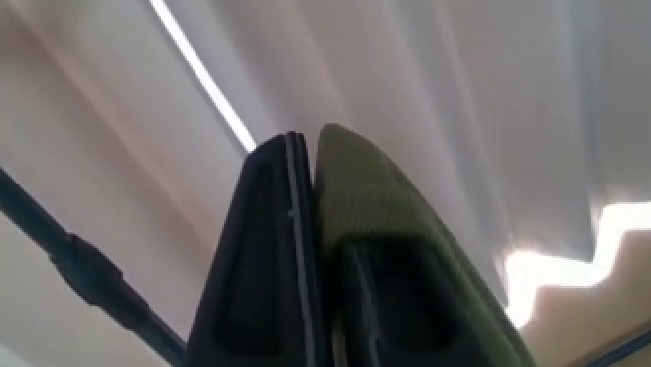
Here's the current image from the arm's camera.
Question: Tell me the distance between the camera and point (135, 195).
1) 75.8 centimeters
2) 39.1 centimeters
3) 20.2 centimeters
4) 147.0 centimeters
Answer: 1

Question: Tell me the distance between the camera and point (52, 12).
1) 56.8 centimeters
2) 13.5 centimeters
3) 27.7 centimeters
Answer: 1

Question: Tell me the distance between the camera and point (463, 223).
1) 143.6 centimeters
2) 95.9 centimeters
Answer: 2

Question: Tell me the distance between the camera and point (626, 157).
1) 430.8 centimeters
2) 107.4 centimeters
3) 53.6 centimeters
4) 215.1 centimeters
Answer: 2

Question: Tell me the distance between the camera and point (135, 213).
1) 44.7 centimeters
2) 76.8 centimeters
Answer: 2

Question: Tell me the distance between the camera and point (215, 50).
1) 298.6 centimeters
2) 61.6 centimeters
3) 104.3 centimeters
4) 176.4 centimeters
Answer: 2

Question: From where this photo was taken, how far away is point (572, 219)?
1) 106.3 centimeters
2) 514.3 centimeters
3) 233.8 centimeters
Answer: 1

